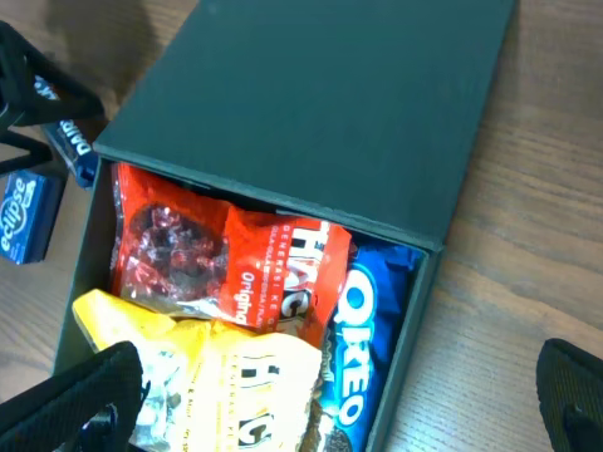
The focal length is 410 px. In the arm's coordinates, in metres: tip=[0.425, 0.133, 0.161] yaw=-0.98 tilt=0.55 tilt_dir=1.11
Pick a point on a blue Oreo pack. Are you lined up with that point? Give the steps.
Blue Oreo pack: pixel (366, 322)
Going straight down, the gripper lands at: (405, 297)
Gap right in the picture ≈ -0.020 m
Gap up in the picture ≈ -0.013 m
Picture right, in the arm's axes = (cos(yaw), sin(yaw)) = (cos(-0.98), sin(-0.98)) = (0.557, -0.830)
Picture up, in the arm's axes = (-sin(yaw), cos(yaw)) = (0.830, 0.557)
Move = gap right * picture right + gap up * picture up = -0.020 * (0.557, -0.830) + (-0.013) * (0.830, 0.557) = (-0.022, 0.009) m
Goal = tip + move = (0.425, 0.133) + (-0.022, 0.009) = (0.403, 0.142) m
Length of the move = sqrt((-0.022)^2 + 0.009^2) = 0.024 m
Lined up (within 0.02 m)? 0.024 >= 0.02, so no
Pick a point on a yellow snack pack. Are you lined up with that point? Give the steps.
Yellow snack pack: pixel (231, 377)
Going straight down, the gripper lands at: (405, 297)
Gap right in the picture ≈ -0.086 m
Gap up in the picture ≈ -0.041 m
Picture right, in the arm's axes = (cos(yaw), sin(yaw)) = (cos(-0.98), sin(-0.98)) = (0.557, -0.830)
Picture up, in the arm's axes = (-sin(yaw), cos(yaw)) = (0.830, 0.557)
Move = gap right * picture right + gap up * picture up = -0.086 * (0.557, -0.830) + (-0.041) * (0.830, 0.557) = (-0.082, 0.049) m
Goal = tip + move = (0.425, 0.133) + (-0.082, 0.049) = (0.343, 0.182) m
Length of the move = sqrt((-0.082)^2 + 0.049^2) = 0.096 m
Lined up (within 0.02 m)? 0.096 >= 0.02, so no
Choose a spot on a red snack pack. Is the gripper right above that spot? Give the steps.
Red snack pack: pixel (215, 261)
Going straight down, the gripper lands at: (405, 297)
Gap right in the picture ≈ -0.110 m
Gap up in the picture ≈ 0.018 m
Picture right, in the arm's axes = (cos(yaw), sin(yaw)) = (cos(-0.98), sin(-0.98)) = (0.557, -0.830)
Picture up, in the arm's axes = (-sin(yaw), cos(yaw)) = (0.830, 0.557)
Move = gap right * picture right + gap up * picture up = -0.110 * (0.557, -0.830) + 0.018 * (0.830, 0.557) = (-0.046, 0.101) m
Goal = tip + move = (0.425, 0.133) + (-0.046, 0.101) = (0.379, 0.234) m
Length of the move = sqrt((-0.046)^2 + 0.101^2) = 0.111 m
Lined up (within 0.02 m)? 0.111 >= 0.02, so no
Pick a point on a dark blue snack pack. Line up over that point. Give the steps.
Dark blue snack pack: pixel (33, 192)
Going straight down, the gripper lands at: (405, 297)
Gap right in the picture ≈ -0.300 m
Gap up in the picture ≈ 0.069 m
Picture right, in the arm's axes = (cos(yaw), sin(yaw)) = (cos(-0.98), sin(-0.98)) = (0.557, -0.830)
Picture up, in the arm's axes = (-sin(yaw), cos(yaw)) = (0.830, 0.557)
Move = gap right * picture right + gap up * picture up = -0.300 * (0.557, -0.830) + 0.069 * (0.830, 0.557) = (-0.110, 0.287) m
Goal = tip + move = (0.425, 0.133) + (-0.110, 0.287) = (0.315, 0.420) m
Length of the move = sqrt((-0.110)^2 + 0.287^2) = 0.307 m
Lined up before the move (within 0.02 m)? 0.307 >= 0.02, so no
